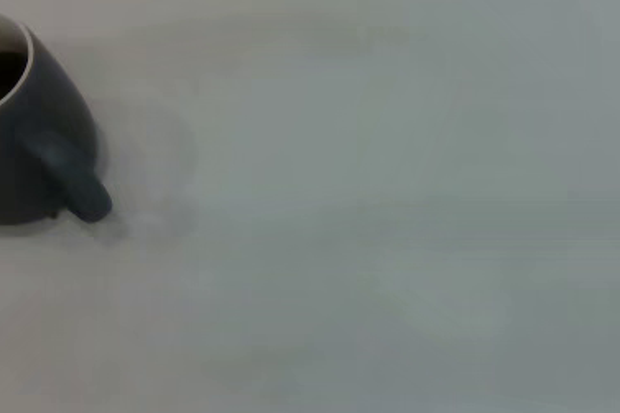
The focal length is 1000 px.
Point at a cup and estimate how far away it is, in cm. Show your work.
Location: (4, 148)
Edges: (23, 27), (23, 224)
Apparent span = 224 − 27 = 197 px
Actual span ≈ 10.6 cm
Depth = focal length × actual span / apparent span = 1000 × 10.6 / 197 = 53.8 cm
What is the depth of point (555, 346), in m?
0.525
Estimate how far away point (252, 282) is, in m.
0.540
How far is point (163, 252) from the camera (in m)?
0.549
